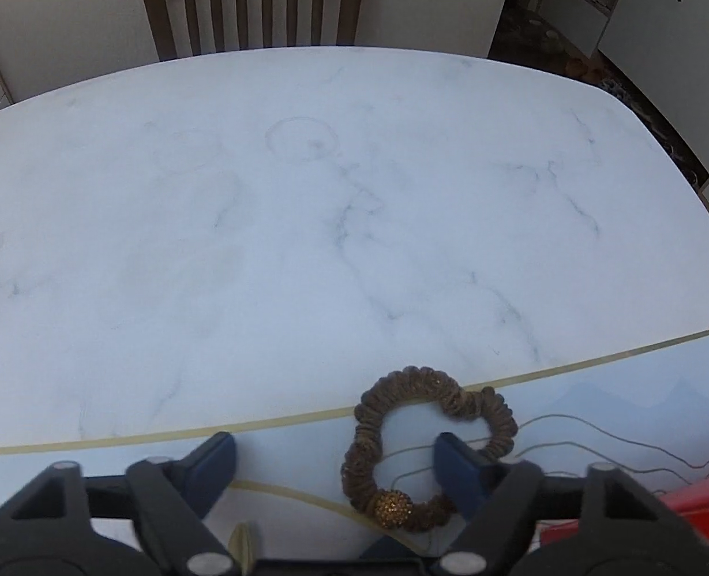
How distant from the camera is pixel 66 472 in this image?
7.7 cm

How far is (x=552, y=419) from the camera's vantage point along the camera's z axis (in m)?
0.184

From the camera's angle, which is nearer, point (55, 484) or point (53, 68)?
point (55, 484)

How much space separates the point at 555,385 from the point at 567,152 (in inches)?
7.68

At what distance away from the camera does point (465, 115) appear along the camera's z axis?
298mm

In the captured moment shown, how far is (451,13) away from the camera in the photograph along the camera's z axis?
0.948 m

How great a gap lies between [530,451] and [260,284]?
0.496 ft

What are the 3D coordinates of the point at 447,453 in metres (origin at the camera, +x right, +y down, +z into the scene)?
(0.032, 0.055, 0.135)

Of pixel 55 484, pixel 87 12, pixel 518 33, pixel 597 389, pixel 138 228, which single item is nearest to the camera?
pixel 55 484

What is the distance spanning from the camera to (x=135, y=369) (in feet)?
0.580

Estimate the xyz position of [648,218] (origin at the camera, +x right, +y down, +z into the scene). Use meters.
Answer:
(0.225, -0.060, 0.271)

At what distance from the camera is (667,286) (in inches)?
9.39

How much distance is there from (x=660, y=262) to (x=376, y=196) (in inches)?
8.16

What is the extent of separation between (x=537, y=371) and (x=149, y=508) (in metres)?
0.183

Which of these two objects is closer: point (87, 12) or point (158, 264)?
point (158, 264)

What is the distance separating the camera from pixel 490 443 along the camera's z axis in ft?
0.563

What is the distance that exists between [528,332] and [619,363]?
0.062m

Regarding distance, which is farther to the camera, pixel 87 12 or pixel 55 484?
pixel 87 12

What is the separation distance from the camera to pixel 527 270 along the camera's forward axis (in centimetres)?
22.7

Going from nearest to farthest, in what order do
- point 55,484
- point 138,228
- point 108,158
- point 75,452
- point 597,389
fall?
point 55,484, point 75,452, point 597,389, point 138,228, point 108,158

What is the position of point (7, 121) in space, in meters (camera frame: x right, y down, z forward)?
(-0.308, -0.164, 0.271)

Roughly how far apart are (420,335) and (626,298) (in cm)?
14.2

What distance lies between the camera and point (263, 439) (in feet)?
0.550
